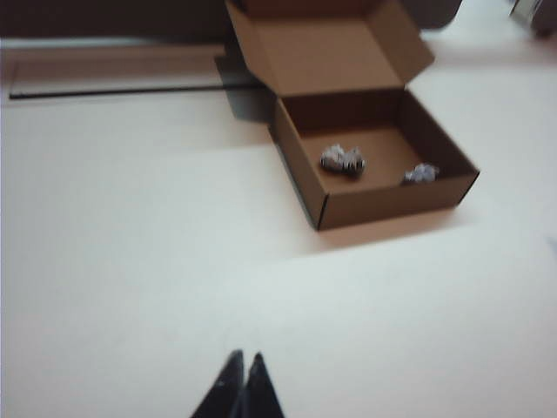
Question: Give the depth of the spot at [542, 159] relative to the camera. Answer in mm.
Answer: 620 mm

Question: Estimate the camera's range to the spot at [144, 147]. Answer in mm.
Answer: 527 mm

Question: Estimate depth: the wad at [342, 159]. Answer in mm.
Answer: 526 mm

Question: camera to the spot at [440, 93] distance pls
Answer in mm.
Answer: 708 mm

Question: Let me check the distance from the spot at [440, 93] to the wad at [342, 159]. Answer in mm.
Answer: 305 mm

